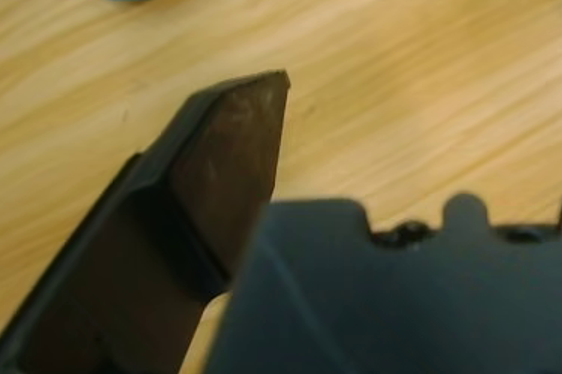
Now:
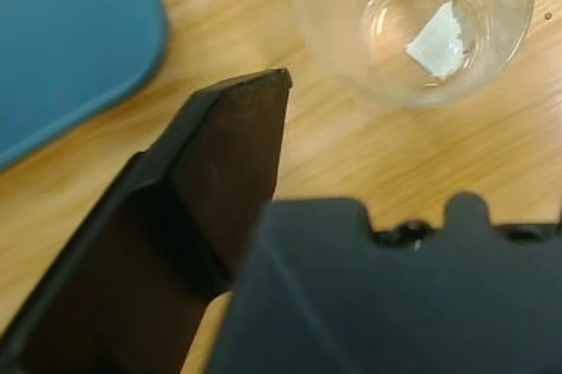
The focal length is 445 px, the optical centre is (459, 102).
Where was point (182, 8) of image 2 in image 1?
out of view
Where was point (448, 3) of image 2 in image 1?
out of view
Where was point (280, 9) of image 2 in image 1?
out of view
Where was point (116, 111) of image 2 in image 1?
out of view
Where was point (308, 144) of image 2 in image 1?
out of view
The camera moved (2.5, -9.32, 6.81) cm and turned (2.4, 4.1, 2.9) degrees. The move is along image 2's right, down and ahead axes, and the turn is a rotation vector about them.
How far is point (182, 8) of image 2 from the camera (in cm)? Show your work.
Match in image 1: out of view, so can't triangulate
Depth ≈ 21.3 cm
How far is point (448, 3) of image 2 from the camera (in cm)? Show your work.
Match in image 1: out of view, so can't triangulate
Depth ≈ 21.8 cm
